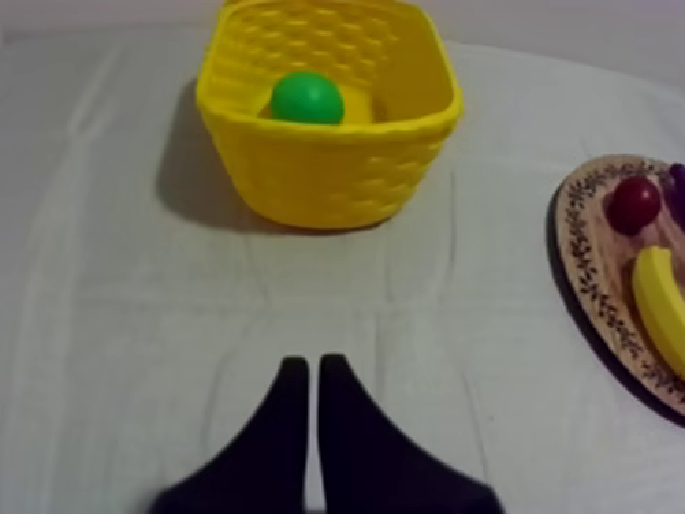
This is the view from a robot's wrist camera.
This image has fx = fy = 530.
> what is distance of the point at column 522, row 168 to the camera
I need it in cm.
50.7 centimeters
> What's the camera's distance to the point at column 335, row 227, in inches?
16.4 inches
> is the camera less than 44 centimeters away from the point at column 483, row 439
Yes
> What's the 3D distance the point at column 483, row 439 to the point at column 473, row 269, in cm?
14.3 centimeters
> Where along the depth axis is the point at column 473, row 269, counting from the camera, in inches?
16.4 inches
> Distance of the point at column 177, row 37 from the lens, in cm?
60.3 centimeters
